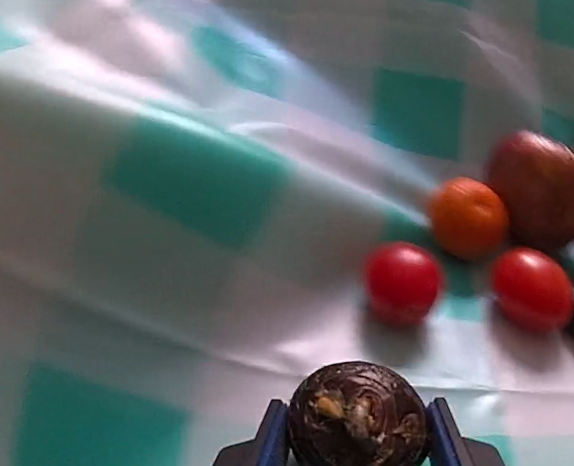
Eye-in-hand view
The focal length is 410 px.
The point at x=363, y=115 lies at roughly 23.2 cm from the camera.
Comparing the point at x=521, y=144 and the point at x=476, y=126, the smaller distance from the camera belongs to the point at x=521, y=144.
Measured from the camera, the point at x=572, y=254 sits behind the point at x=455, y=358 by 5.2 cm.
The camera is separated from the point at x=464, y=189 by 18.5 cm.
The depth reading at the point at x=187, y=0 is 23.2 cm.
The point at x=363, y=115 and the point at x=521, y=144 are 9.2 cm apart.
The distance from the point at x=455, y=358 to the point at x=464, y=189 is 8.4 cm.
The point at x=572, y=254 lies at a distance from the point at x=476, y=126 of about 9.8 cm.
